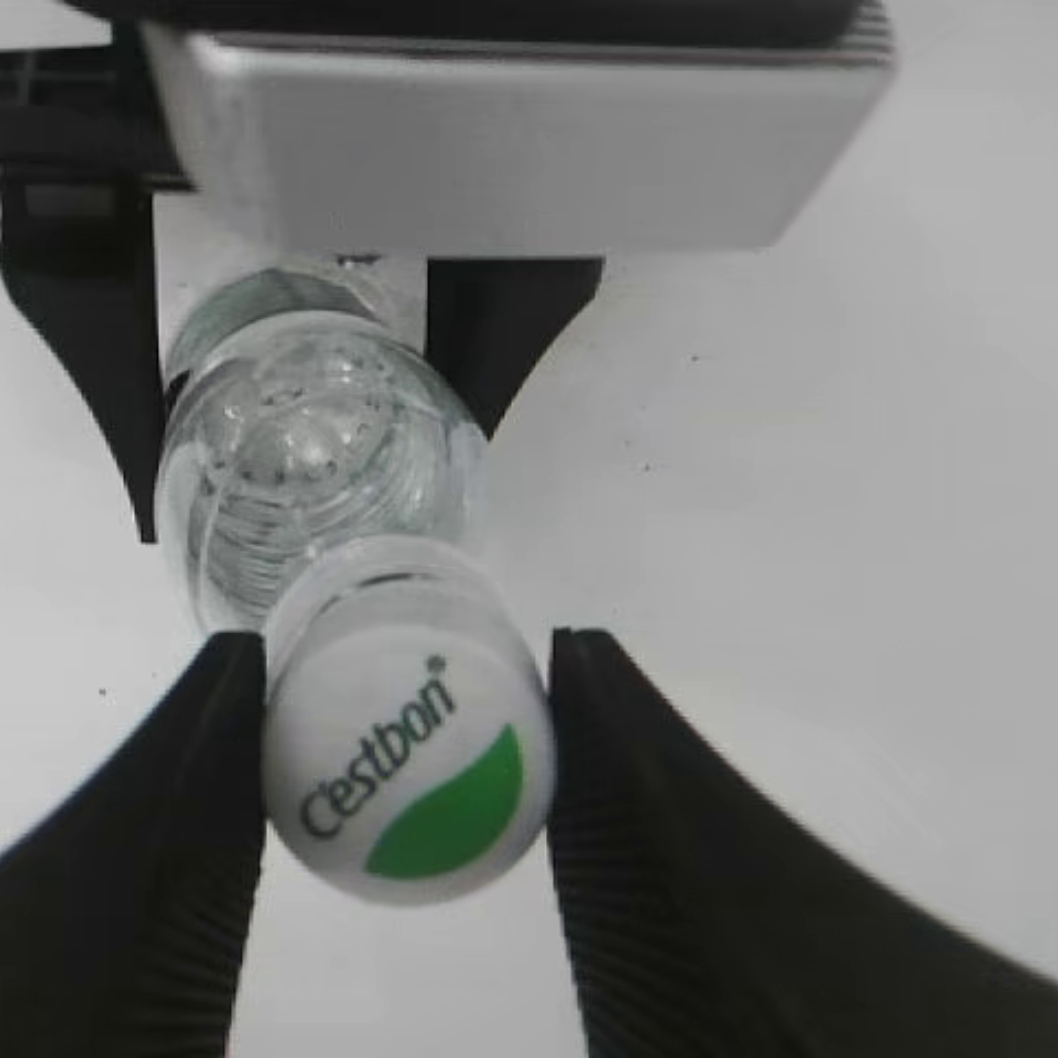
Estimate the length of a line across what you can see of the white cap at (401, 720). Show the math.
Physical size: about 2.9 cm
Endpoints: (267, 720), (549, 720)
Size in pixels = 549 - 267 = 282 px
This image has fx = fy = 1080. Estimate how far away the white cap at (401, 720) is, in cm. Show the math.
Distance = focal length * physical size / size in pixels = 1080 * 2.9 / 282 = 11.1 cm
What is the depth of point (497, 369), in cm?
20.1
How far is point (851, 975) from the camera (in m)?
0.06
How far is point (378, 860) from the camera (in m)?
0.11
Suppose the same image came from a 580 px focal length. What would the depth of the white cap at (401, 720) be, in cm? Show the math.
Distance = focal length * physical size / size in pixels = 580 * 2.9 / 282 = 6.0 cm
